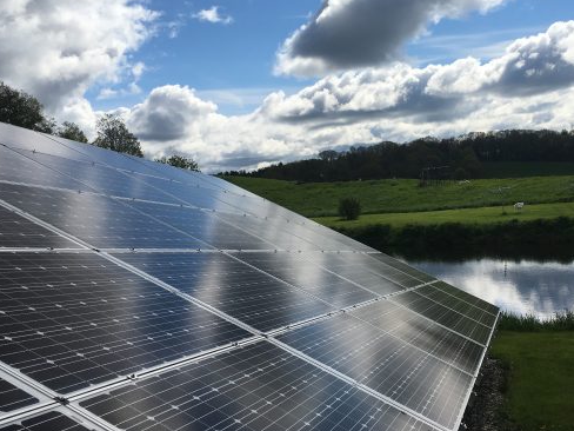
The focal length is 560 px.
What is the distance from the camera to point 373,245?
210 feet

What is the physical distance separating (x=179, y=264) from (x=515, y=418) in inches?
309

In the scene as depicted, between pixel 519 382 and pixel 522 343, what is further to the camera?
pixel 522 343

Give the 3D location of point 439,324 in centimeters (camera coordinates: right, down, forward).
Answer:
(344, 246, 1249)

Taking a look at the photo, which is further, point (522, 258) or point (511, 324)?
point (522, 258)

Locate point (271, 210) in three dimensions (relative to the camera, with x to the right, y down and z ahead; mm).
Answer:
(-607, -216, 22837)

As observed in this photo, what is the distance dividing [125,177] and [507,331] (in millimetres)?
15229

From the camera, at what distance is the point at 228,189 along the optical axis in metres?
25.5

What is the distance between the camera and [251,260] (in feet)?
37.7

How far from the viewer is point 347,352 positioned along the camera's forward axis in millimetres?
8106

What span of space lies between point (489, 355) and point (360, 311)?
8014mm

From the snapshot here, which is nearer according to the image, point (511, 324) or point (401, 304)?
point (401, 304)

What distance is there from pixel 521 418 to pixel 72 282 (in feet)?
31.4

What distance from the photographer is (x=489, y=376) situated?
573 inches

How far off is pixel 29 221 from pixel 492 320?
1246 centimetres

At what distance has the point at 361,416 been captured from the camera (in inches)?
251

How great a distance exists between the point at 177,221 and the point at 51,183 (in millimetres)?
2628

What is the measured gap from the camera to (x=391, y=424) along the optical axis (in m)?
6.51

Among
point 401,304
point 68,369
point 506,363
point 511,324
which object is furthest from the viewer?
point 511,324

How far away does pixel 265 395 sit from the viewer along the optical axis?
5.88 m

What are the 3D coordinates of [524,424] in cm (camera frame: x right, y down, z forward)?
(491, 432, 1138)

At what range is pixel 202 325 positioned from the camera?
693 centimetres

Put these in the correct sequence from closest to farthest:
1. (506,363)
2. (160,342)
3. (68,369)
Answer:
1. (68,369)
2. (160,342)
3. (506,363)
